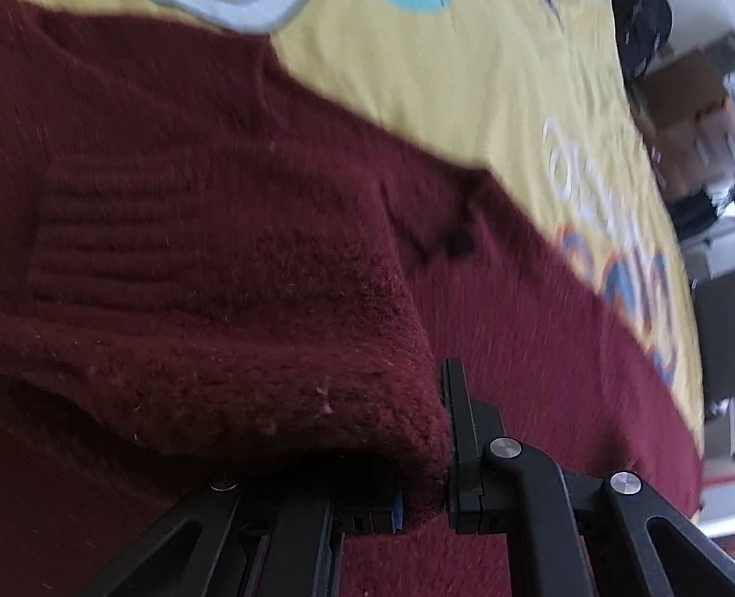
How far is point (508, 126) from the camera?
346 millimetres

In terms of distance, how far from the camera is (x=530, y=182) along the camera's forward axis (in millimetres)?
342

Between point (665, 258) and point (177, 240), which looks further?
point (665, 258)

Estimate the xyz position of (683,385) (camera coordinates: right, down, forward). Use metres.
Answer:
(0.502, 0.155, 0.486)

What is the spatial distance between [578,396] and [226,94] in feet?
1.050

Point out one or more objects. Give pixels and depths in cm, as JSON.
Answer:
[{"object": "sweater", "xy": [161, 218], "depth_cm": 15.0}]

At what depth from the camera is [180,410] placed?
0.077m

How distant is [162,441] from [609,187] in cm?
58.9

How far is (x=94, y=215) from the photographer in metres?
0.140

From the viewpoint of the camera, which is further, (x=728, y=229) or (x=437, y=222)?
(x=728, y=229)

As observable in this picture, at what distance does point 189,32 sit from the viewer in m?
0.179

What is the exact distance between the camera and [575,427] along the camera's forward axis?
26.9 cm

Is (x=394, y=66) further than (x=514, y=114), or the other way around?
(x=514, y=114)

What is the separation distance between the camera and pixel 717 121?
3.310 ft

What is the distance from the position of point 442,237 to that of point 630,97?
155.4 cm

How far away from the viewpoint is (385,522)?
6.9 centimetres

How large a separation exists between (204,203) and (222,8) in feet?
0.527

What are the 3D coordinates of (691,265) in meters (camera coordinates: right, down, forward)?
(1.556, -0.131, 1.460)
